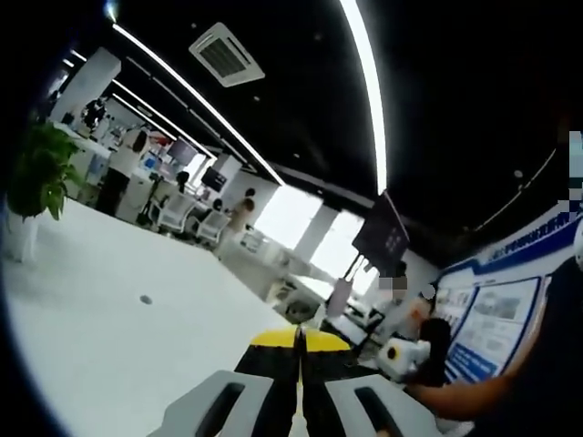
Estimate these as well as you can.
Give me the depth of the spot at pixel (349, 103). The distance between the lens and the spot at pixel (349, 103) is 76.6 in.
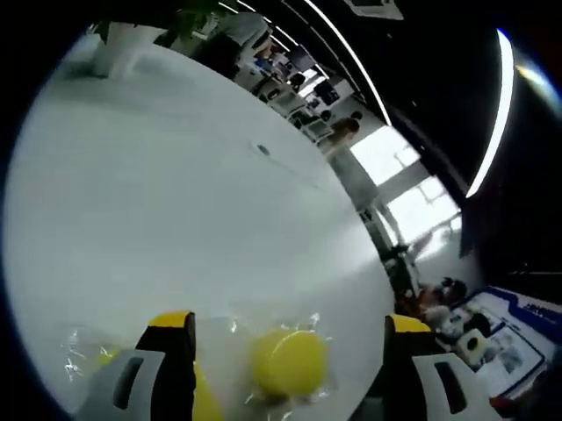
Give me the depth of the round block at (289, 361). The distance between the lens and the round block at (289, 361) is 5.3 in.
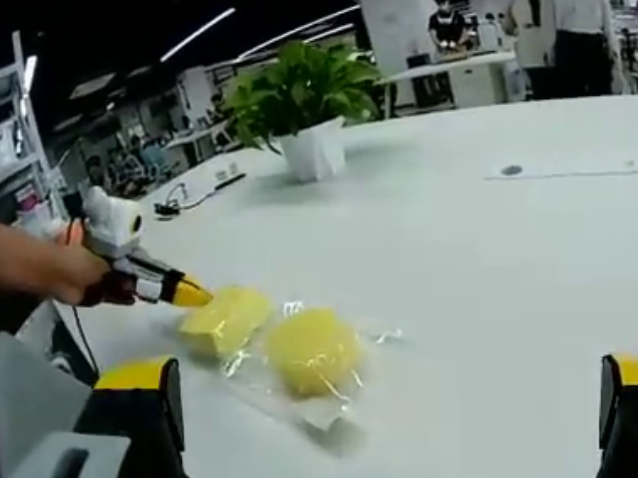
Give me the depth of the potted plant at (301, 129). The distance between the lens and the potted plant at (301, 129) is 30.2 in.
